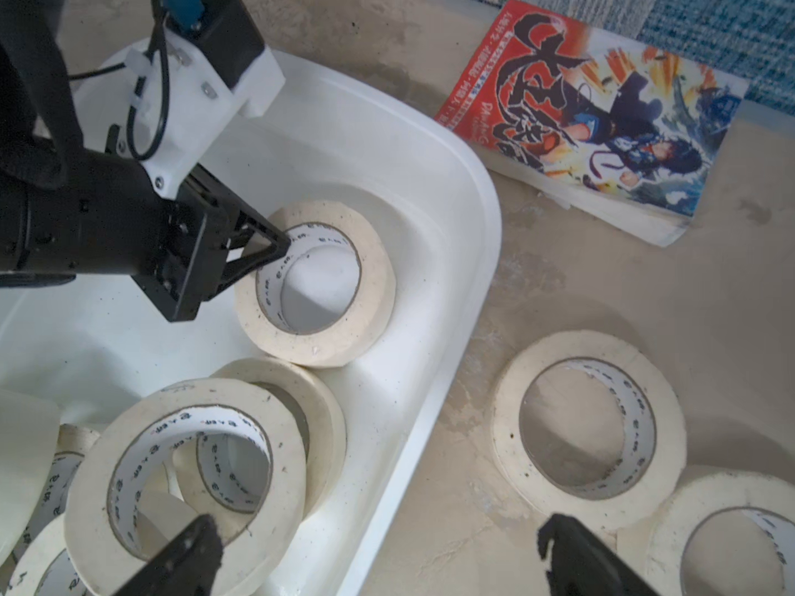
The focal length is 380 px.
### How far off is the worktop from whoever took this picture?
Roughly 29.0 cm.

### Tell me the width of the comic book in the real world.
Roughly 20.5 cm.

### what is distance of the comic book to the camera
Roughly 30.2 cm.

